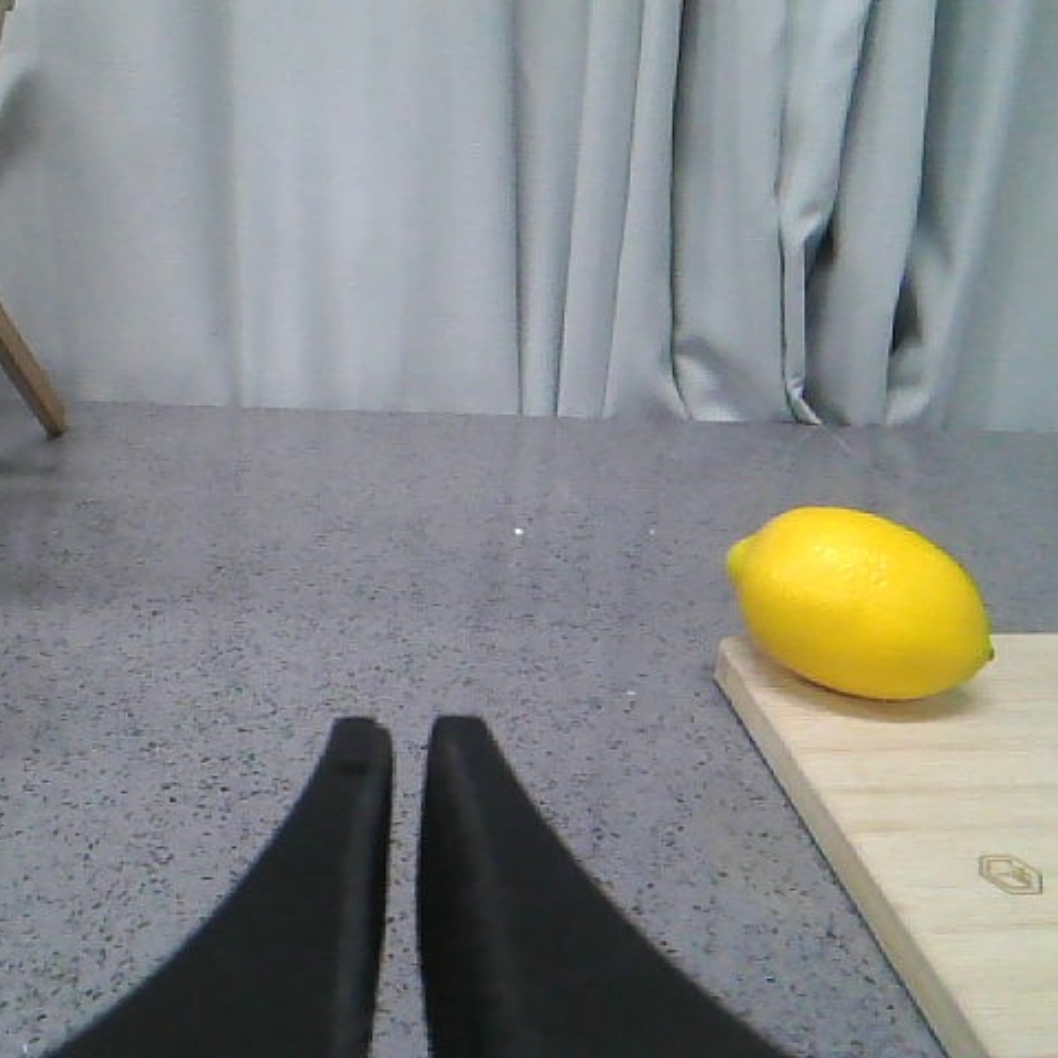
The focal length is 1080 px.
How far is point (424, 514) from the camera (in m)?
0.59
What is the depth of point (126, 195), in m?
0.69
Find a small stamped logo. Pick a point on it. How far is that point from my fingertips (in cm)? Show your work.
Where the fingertips would meet: pixel (407, 793), depth ≈ 11.6 cm
Small stamped logo: pixel (1015, 876), depth ≈ 31.2 cm
Ahead = object depth − fingertip depth = 31.2 − 11.6 = 19.6 cm
Right of the fingertips ≈ 17.2 cm
Down from the fingertips ≈ 7.8 cm
Straight-line distance = √(ahead² + right² + down²) = √(19.6² + 17.2² + 7.8²) = 27.2 cm
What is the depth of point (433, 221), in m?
0.70
